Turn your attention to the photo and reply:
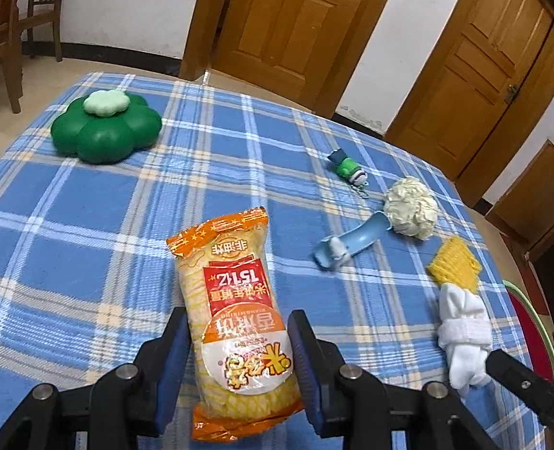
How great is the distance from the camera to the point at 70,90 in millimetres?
250

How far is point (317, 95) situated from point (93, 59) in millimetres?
1568

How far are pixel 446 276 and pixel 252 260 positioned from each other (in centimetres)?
20.1

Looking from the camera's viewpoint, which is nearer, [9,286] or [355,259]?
[9,286]

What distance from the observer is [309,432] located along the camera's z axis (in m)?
0.12

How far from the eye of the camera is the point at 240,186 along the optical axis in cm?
23.1

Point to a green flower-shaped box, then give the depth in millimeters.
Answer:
[105, 128], 186 millimeters

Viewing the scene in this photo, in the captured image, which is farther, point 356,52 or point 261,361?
point 356,52

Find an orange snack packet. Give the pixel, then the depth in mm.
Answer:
(234, 307), 110 mm

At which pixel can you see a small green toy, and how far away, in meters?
(349, 168), 0.287 meters

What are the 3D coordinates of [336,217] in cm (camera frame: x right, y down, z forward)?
(5.1, -0.7, 24.7)

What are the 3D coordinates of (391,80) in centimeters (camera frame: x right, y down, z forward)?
(69.0, -84.5, 148.9)

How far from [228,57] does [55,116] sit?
6.232ft

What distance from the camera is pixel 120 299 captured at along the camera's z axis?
13.6 centimetres

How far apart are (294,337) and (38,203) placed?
183 mm

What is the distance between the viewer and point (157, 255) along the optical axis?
0.535 feet

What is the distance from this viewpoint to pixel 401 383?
0.527ft

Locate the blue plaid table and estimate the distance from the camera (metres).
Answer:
(54,259), 0.133 metres

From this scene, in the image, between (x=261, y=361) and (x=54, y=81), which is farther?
(x=54, y=81)

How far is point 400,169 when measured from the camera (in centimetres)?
37.7

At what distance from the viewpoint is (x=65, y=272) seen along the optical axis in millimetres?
132
